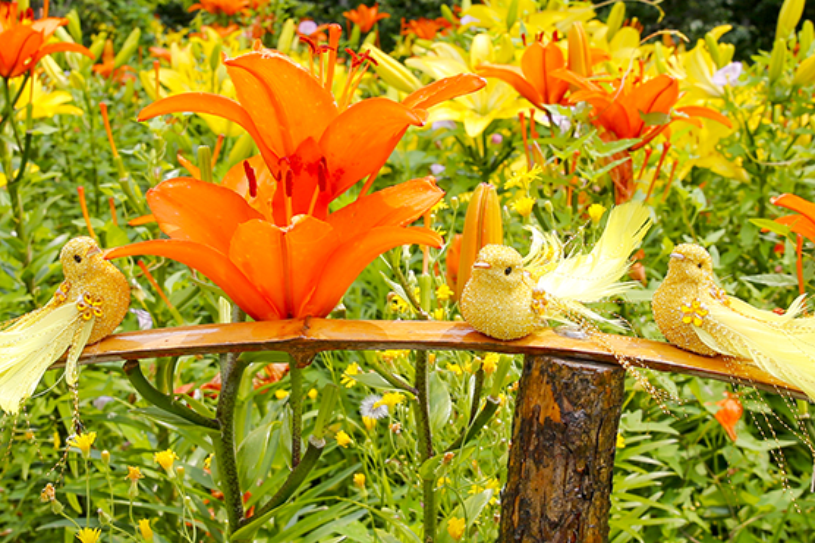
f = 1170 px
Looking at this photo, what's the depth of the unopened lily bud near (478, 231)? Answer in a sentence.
In this image, the depth of the unopened lily bud near (478, 231) is roughly 0.582 metres.
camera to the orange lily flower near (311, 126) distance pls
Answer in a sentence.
The camera sees the orange lily flower near (311, 126) at a depth of 0.491 metres.
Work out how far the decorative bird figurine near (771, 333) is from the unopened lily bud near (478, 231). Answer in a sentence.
As the crow flies, the decorative bird figurine near (771, 333) to the unopened lily bud near (478, 231) is 0.156 metres.
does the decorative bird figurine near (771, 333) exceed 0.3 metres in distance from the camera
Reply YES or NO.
YES
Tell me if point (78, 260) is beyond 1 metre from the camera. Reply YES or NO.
NO
